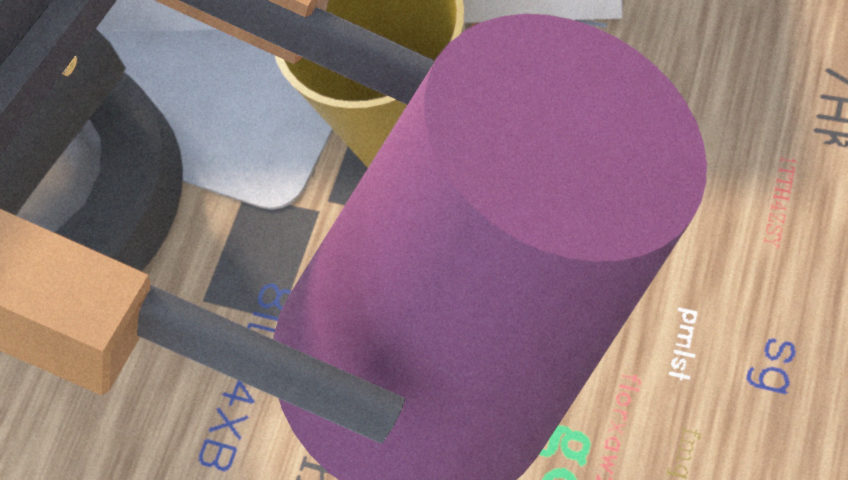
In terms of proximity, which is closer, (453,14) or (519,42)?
(519,42)

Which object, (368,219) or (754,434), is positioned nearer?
(368,219)

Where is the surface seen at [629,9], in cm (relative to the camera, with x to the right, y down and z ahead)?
(10.4, -11.6, 54.1)

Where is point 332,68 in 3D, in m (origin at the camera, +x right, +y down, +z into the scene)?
(-0.020, -0.038, 0.237)

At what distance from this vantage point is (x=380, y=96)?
544mm

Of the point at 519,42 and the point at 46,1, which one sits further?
the point at 46,1

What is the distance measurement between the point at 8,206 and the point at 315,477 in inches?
6.96

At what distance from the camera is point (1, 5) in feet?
0.632

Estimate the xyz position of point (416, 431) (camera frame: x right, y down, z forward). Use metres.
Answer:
(-0.001, 0.037, 0.210)

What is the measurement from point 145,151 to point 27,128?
8.0 centimetres

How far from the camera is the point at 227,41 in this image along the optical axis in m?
0.578

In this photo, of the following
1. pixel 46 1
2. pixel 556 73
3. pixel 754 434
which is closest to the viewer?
pixel 556 73

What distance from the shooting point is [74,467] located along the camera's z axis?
0.501m

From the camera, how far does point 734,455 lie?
446 mm

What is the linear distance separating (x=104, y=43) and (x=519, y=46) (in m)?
0.320

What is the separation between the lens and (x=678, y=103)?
18.5 cm

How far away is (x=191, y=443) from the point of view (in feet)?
1.622

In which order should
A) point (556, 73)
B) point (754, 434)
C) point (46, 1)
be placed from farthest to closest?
1. point (754, 434)
2. point (46, 1)
3. point (556, 73)

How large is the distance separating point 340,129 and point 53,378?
190 millimetres

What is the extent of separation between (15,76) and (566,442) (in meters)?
0.317

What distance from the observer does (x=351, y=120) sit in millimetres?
452

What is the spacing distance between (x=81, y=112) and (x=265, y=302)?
122 mm

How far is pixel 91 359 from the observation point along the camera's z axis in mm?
181
